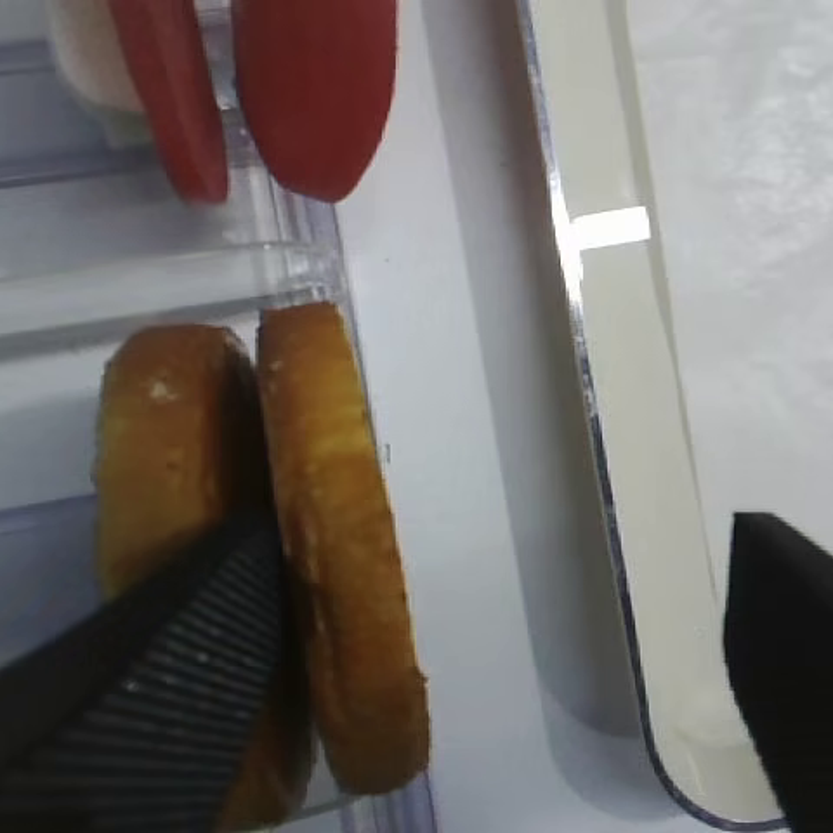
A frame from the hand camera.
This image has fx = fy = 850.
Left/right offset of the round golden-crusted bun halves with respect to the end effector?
Left by 2.5 cm
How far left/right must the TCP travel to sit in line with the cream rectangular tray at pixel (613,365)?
Right by 3.1 cm
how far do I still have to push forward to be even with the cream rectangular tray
11.8 cm
